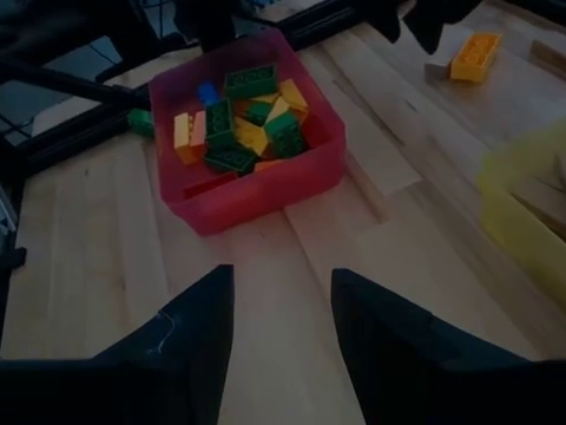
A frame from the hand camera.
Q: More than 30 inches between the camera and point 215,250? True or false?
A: false
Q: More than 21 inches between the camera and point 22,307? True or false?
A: false
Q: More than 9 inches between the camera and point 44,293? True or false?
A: true
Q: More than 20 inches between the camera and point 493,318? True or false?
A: false
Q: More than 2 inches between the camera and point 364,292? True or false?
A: true
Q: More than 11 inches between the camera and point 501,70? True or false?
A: true
